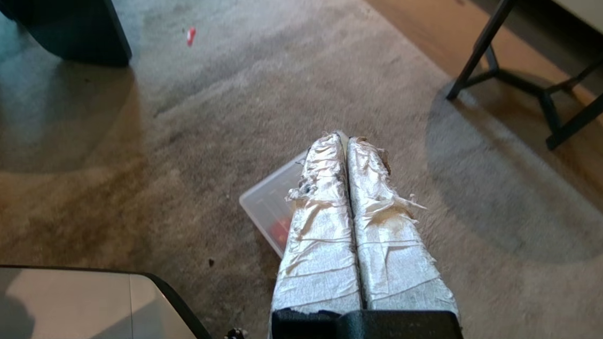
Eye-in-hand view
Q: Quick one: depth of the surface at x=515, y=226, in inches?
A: 29.8 in
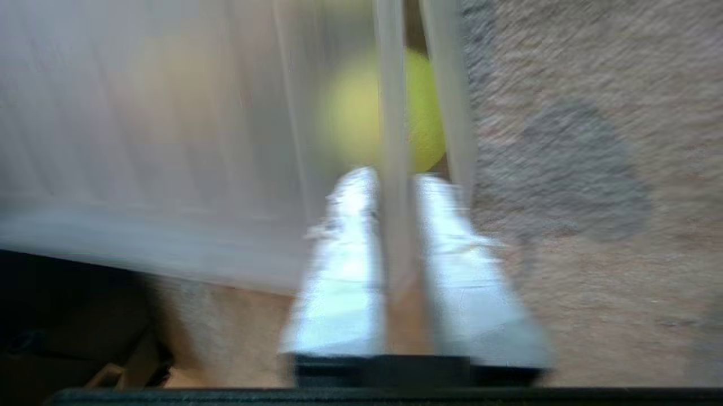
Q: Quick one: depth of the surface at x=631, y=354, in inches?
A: 9.8 in
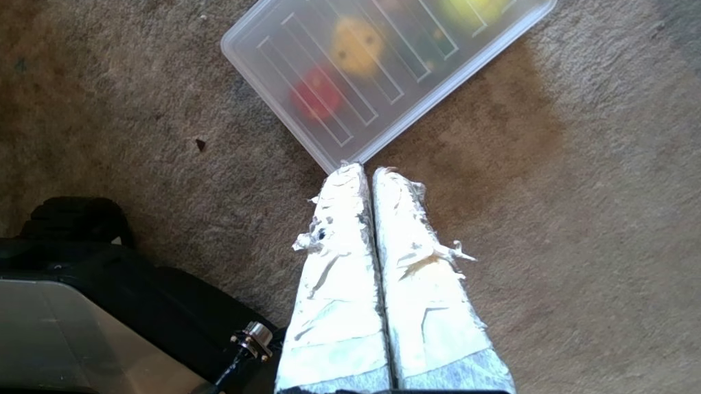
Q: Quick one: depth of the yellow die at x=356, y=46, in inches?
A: 17.7 in
